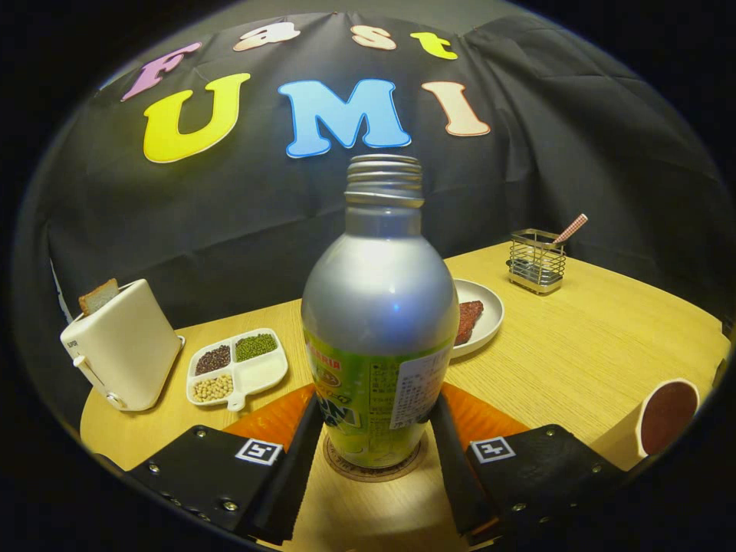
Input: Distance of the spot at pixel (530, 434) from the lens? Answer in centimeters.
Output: approximately 6.1 cm
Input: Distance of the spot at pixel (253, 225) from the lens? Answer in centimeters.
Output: approximately 51.7 cm
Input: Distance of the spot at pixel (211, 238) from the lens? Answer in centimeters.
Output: approximately 48.3 cm
